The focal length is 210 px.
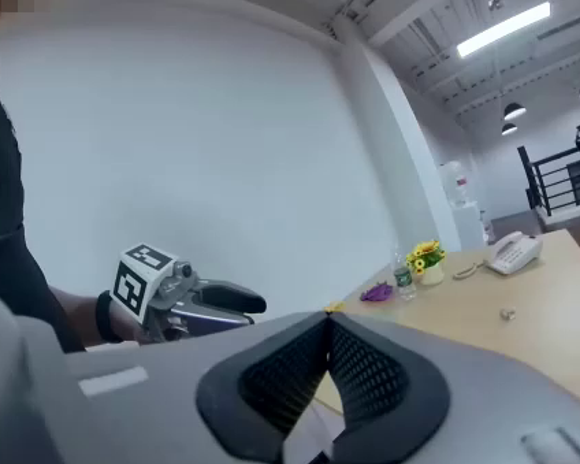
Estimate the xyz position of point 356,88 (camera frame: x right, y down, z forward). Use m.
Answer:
(0.506, -1.185, 1.402)

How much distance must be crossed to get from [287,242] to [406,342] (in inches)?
33.20

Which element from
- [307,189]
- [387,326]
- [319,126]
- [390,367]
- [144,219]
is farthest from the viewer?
[319,126]

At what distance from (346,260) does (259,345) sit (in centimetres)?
103.8

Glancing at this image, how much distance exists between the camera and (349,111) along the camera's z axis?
1.36 m

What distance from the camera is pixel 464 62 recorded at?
1.78 m

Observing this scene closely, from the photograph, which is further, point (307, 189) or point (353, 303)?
point (307, 189)

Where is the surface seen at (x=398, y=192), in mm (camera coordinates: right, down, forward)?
(800, -291, 1368)

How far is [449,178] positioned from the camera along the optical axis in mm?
1592

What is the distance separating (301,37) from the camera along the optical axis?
1.26 metres

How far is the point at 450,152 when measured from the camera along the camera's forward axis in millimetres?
2865

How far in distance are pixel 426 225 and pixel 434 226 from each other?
0.198 feet

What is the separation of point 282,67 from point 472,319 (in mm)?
1571

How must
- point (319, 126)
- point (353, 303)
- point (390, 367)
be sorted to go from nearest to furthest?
1. point (390, 367)
2. point (353, 303)
3. point (319, 126)

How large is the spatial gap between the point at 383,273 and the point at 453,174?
1.38 m

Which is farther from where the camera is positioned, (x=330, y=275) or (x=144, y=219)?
(x=330, y=275)

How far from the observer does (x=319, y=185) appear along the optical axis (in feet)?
3.49

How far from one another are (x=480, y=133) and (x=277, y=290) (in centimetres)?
593.4

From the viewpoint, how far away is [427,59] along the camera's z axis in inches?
78.14

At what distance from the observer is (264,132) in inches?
37.50

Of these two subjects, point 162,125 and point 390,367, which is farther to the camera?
point 162,125

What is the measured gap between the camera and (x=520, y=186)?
112.98 inches

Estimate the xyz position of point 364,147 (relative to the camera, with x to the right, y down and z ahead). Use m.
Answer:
(0.532, -0.623, 1.360)
